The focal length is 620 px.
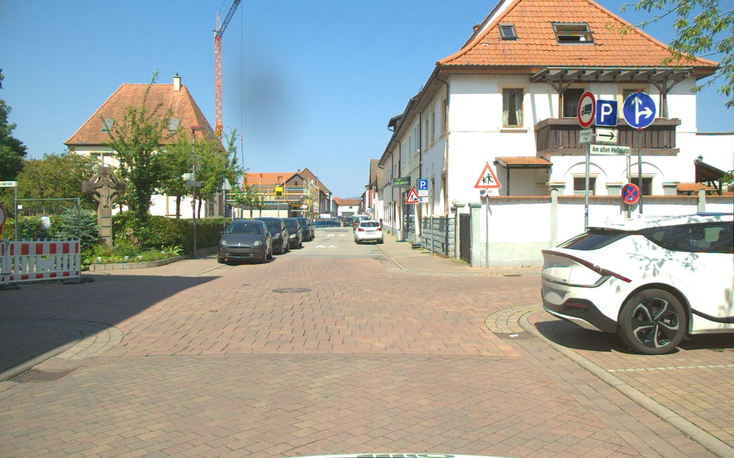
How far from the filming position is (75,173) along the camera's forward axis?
3342 cm

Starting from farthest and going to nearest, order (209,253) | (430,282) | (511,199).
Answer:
1. (209,253)
2. (511,199)
3. (430,282)

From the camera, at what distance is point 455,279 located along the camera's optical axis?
1537 cm

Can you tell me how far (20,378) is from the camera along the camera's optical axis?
6356 millimetres

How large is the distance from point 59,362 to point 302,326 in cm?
315

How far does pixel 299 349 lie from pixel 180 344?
161 cm

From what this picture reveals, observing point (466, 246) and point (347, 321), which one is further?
point (466, 246)

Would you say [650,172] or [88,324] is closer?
[88,324]

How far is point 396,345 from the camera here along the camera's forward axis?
7648 millimetres

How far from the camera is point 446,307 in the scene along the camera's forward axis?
10.7 meters

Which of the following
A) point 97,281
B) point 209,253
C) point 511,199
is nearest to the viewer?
point 97,281

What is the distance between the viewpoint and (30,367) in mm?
6690

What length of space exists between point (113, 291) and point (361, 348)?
7.80 meters

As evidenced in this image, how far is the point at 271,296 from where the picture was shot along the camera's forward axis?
1190 cm

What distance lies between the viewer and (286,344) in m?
7.67

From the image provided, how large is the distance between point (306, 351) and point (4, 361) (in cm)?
332

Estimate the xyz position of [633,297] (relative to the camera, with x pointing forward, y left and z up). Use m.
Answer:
(7.09, -2.99, -0.79)

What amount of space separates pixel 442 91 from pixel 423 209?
311 inches

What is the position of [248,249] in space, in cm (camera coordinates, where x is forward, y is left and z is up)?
(2135, 432, -78)

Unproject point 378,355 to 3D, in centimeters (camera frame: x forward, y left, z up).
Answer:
(698, -6, -140)

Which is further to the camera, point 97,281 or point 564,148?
point 564,148

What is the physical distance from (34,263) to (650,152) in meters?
19.3

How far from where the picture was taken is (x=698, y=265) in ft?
23.2
